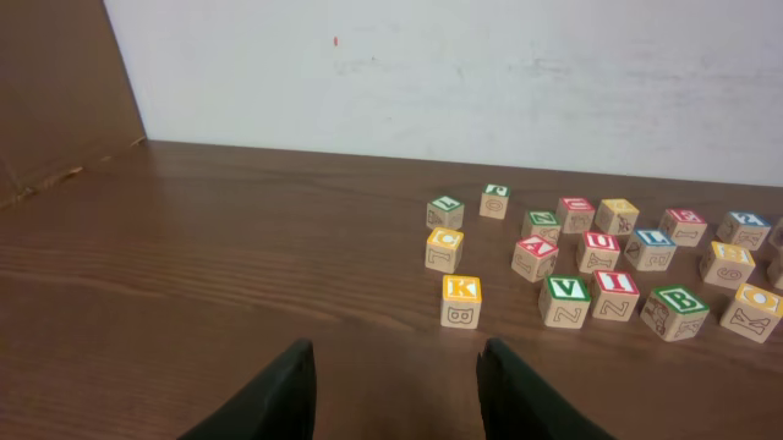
TCP to the yellow-lettered cube at pixel (460, 304) along tool axis (cm) ... 17.9
the yellow-lettered cube at pixel (460, 304) lateral offset from jaws (cm) ... right 5.2
